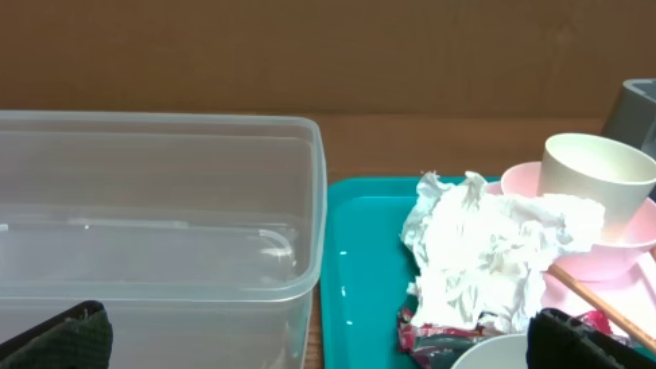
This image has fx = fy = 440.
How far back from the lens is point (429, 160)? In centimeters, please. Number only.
49.8
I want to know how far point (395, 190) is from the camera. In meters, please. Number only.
0.433
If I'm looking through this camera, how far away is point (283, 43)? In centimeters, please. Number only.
54.4
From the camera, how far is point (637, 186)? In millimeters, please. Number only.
286
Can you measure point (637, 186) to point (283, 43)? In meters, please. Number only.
0.406
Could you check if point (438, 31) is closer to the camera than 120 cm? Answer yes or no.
yes
